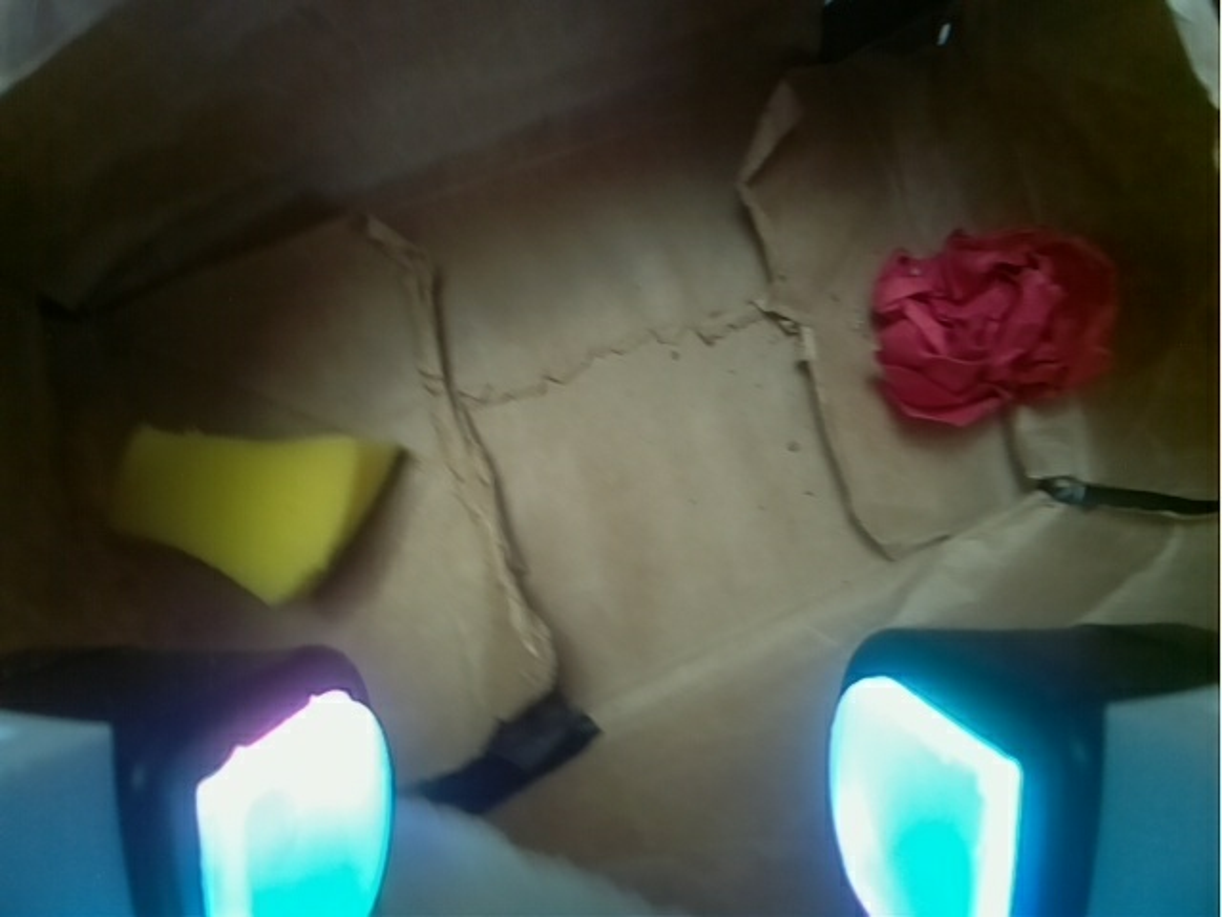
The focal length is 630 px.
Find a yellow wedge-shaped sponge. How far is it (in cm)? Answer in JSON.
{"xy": [249, 509], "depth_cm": 16.6}
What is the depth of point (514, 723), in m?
0.186
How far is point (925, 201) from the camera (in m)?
0.200
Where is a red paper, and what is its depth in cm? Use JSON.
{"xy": [993, 323], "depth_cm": 16.9}
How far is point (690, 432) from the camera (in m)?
0.202
